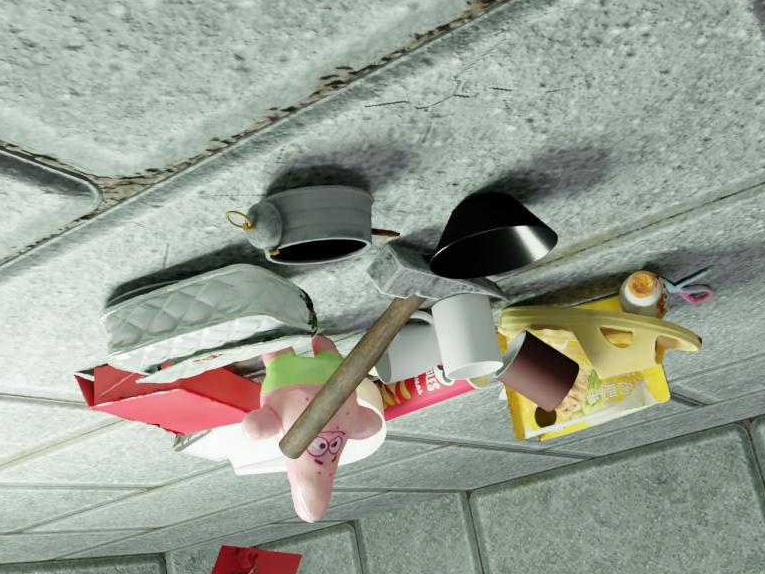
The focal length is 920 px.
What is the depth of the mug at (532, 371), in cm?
118.5
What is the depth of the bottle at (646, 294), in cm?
117.7
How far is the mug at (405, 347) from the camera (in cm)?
119.3
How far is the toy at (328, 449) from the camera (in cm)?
114.6
